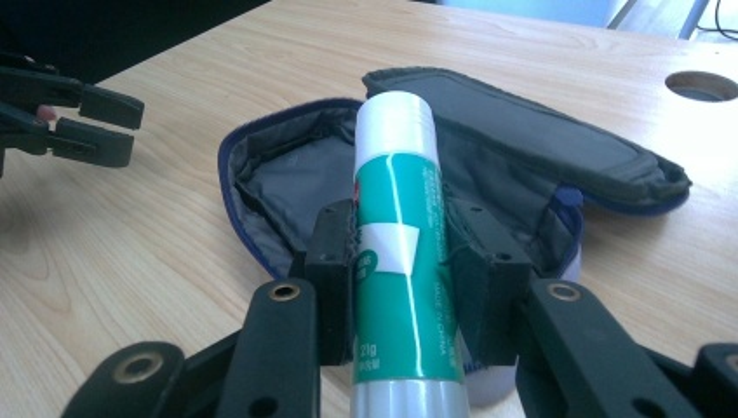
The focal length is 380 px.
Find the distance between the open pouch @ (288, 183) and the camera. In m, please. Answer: about 0.262 metres
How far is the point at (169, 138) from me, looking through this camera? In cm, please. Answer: about 34.4 centimetres
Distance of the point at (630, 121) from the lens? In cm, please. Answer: about 28.6 centimetres
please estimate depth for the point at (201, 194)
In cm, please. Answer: about 28.4 centimetres
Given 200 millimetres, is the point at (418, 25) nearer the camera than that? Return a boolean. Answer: false
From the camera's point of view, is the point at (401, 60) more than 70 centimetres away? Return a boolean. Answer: false
